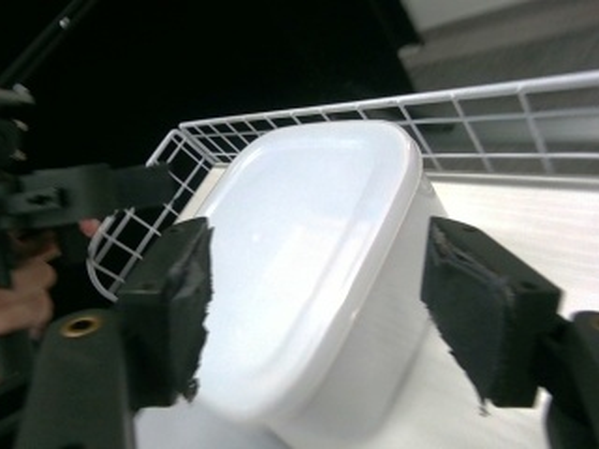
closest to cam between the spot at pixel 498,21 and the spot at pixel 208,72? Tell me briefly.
Should be the spot at pixel 208,72.

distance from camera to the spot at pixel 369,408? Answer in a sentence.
The depth is 33.7 cm.

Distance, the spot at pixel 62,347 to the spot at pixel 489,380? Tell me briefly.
About 7.7 cm, straight-line.

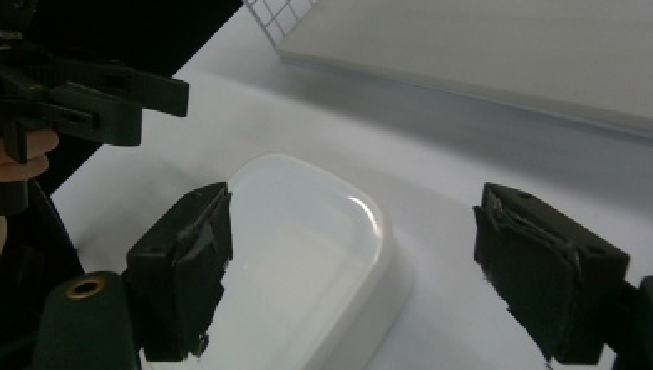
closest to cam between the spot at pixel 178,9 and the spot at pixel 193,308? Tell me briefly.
Should be the spot at pixel 193,308.

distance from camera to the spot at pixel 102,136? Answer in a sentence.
The depth is 17.9 cm.

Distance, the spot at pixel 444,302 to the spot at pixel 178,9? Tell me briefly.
About 59.1 cm, straight-line.

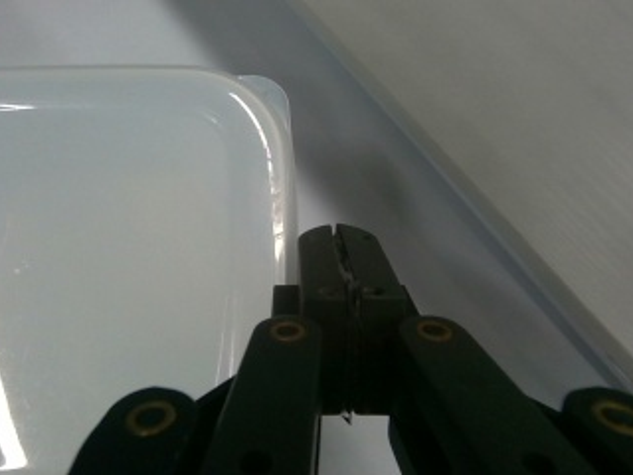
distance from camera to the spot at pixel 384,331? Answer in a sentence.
The depth is 7.9 cm.

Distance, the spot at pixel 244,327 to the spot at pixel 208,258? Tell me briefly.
About 3.0 cm, straight-line.

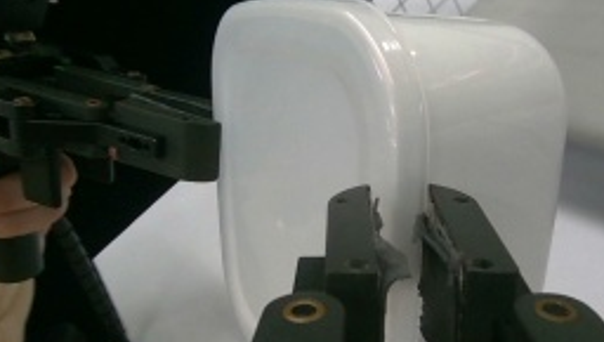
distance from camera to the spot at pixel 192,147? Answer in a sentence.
The depth is 19.2 cm.

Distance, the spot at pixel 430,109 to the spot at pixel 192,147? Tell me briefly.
About 9.7 cm, straight-line.

